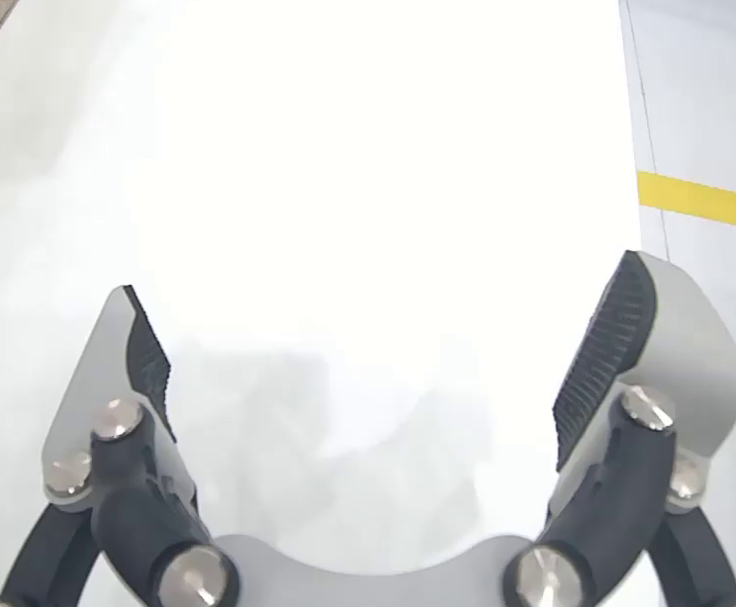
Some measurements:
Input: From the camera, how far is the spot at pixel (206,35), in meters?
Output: I'd say 0.252 meters.
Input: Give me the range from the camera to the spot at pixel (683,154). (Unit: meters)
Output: Maybe 1.107 meters.
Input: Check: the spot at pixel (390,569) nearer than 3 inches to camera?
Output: no
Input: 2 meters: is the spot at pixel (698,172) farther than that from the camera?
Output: no
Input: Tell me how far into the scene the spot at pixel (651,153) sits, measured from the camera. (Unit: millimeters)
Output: About 1094 millimeters.
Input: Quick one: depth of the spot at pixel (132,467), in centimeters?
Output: It's about 7.8 centimeters away.
